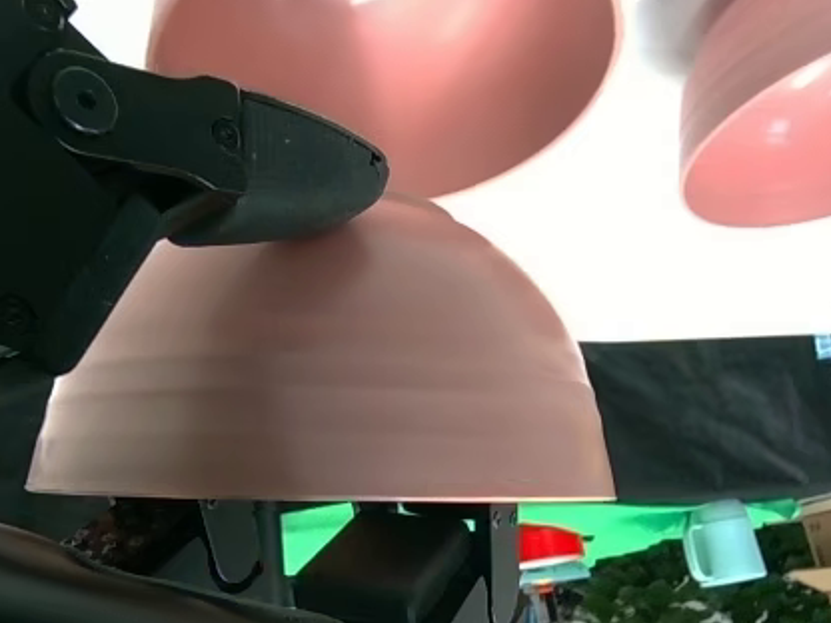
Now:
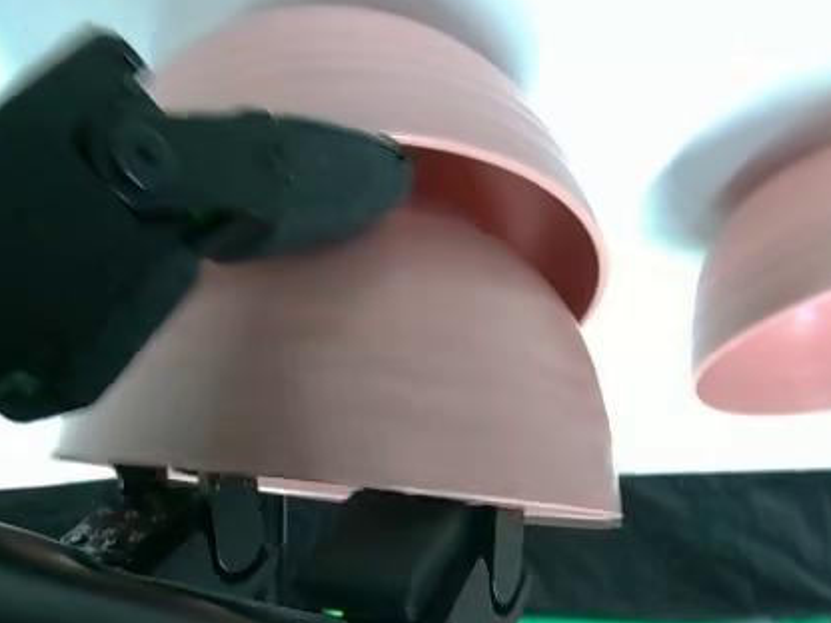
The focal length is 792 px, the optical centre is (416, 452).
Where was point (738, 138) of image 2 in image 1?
out of view
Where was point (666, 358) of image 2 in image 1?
[646, 203]
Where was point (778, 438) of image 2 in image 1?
[746, 299]
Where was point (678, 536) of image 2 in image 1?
[650, 419]
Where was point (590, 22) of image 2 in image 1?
out of view
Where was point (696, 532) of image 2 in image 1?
[667, 415]
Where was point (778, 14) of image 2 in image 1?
out of view
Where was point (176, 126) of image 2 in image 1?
on the gripper
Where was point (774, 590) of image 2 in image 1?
[740, 467]
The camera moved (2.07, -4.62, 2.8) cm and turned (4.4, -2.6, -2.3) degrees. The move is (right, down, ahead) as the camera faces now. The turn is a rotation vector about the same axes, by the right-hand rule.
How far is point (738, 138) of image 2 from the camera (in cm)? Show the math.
In image 1: out of view, so can't triangulate
Depth by eye ≈ 22.2 cm
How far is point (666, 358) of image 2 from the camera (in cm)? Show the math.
In image 1: (646, 203)
Lens distortion: small
Corrected for the turn = (646, 203) rotated by (-4.4, 2.6, 2.3) degrees = (689, 275)
Shift in y = 275 − 358 = -83 px
Pixels from centre = 275 − 452 = -177 px
Depth = (focal length × move down − pixels from centre × move ahead) / shift = (792 × (-4.62) − (-177) × 2.8) / (-83) = (-3659.04 − (-495.6)) / (-83) = -3163.44 / (-83) = 38.1 cm
